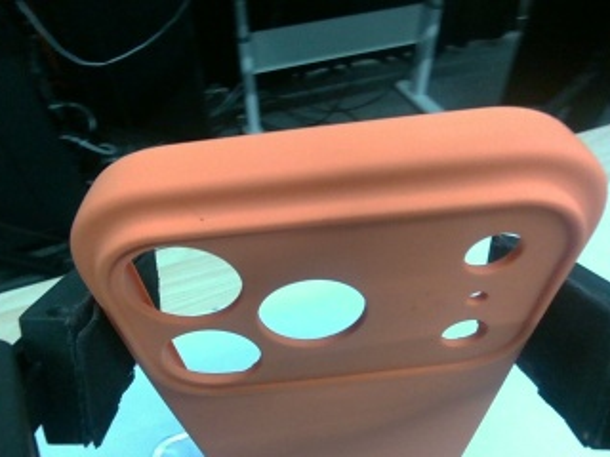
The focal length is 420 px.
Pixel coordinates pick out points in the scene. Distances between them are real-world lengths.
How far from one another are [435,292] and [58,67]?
4.970 ft

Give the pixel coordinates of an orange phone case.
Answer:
[338, 286]

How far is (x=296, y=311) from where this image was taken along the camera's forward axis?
31.7cm

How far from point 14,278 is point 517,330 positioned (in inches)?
54.81

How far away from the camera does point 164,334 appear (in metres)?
0.070

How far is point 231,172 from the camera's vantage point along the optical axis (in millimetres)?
54

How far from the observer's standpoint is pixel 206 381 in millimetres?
79

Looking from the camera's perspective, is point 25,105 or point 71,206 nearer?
point 25,105

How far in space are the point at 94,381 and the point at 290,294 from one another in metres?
0.261

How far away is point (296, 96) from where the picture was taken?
1944 mm

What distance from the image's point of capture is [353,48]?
5.609 ft

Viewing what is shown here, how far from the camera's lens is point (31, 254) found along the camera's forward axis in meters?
1.168

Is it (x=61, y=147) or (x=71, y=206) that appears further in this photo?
(x=71, y=206)

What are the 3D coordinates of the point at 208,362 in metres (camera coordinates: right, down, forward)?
(-0.068, 0.095, 0.287)

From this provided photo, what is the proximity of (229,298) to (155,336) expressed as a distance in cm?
26.1

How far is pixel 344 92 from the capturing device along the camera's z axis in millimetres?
1959

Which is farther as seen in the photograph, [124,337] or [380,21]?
[380,21]

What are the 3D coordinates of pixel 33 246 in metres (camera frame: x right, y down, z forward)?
(-0.820, 0.055, 1.201)
